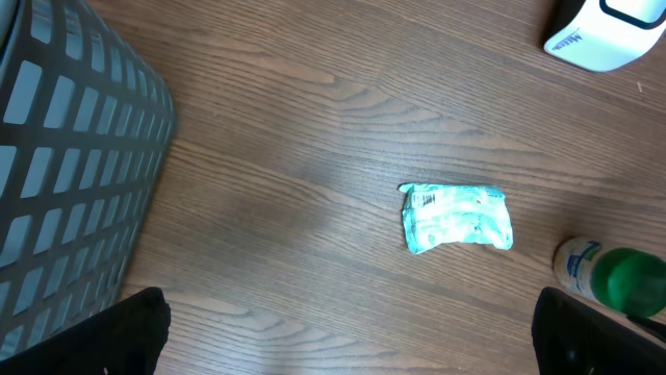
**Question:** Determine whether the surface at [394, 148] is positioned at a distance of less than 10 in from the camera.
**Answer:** no

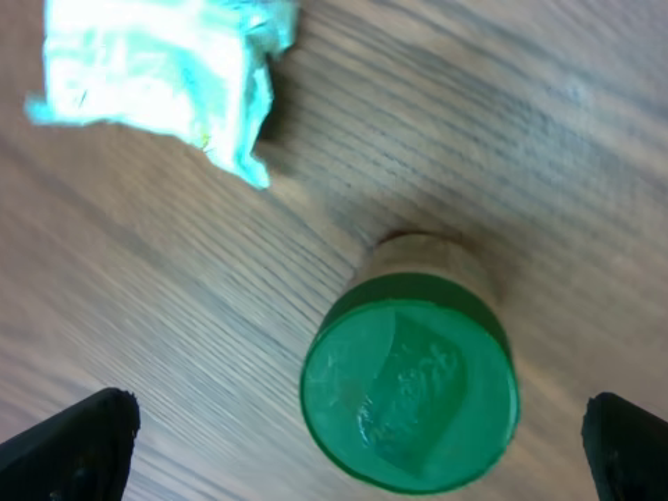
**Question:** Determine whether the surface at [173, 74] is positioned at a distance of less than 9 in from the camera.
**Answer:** yes

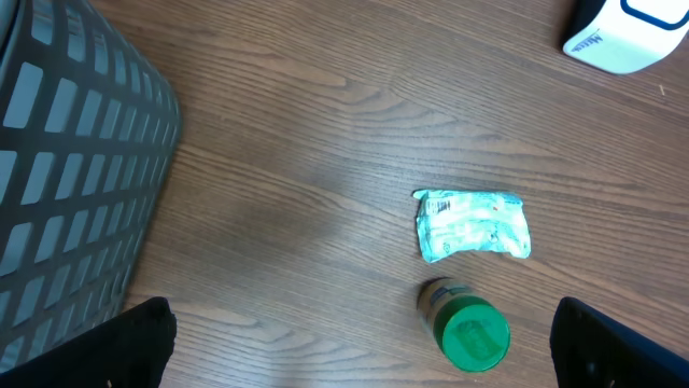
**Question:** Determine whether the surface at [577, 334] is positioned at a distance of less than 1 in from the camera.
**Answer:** no

